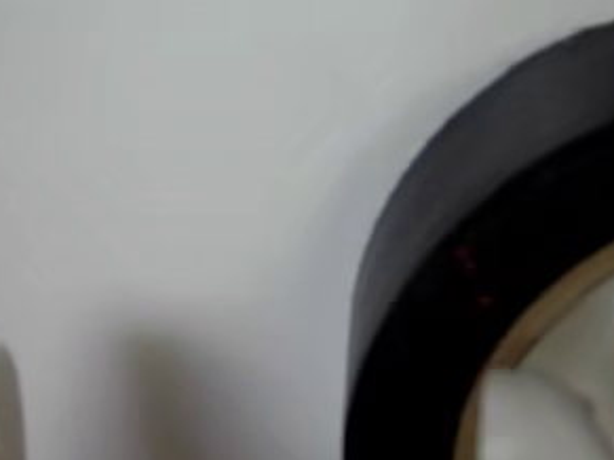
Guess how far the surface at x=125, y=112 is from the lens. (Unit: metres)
The depth is 0.120 metres.
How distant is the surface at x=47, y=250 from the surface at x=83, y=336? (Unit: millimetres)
21 millimetres or so.
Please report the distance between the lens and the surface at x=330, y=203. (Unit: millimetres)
The depth is 115 millimetres.
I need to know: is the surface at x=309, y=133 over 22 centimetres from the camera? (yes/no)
No
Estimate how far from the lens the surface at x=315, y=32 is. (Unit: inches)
4.4 inches from the camera.
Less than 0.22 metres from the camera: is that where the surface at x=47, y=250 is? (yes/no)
Yes
